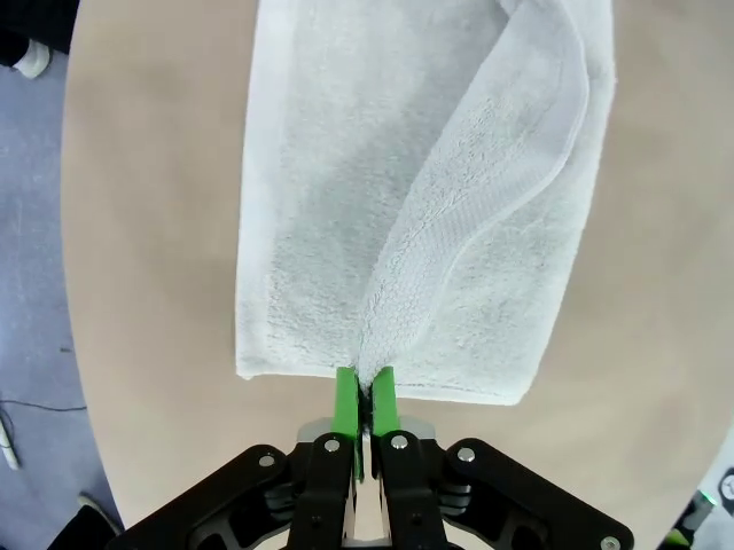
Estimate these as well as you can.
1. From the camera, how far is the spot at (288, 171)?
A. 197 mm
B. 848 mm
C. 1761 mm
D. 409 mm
A
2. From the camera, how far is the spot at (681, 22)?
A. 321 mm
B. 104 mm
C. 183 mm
C
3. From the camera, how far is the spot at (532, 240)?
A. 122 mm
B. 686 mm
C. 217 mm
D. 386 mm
C
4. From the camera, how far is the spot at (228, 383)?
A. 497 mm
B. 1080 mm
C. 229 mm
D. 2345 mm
C
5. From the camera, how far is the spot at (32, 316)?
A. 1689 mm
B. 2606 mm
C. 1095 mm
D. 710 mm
C
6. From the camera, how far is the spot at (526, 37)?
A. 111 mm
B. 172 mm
B
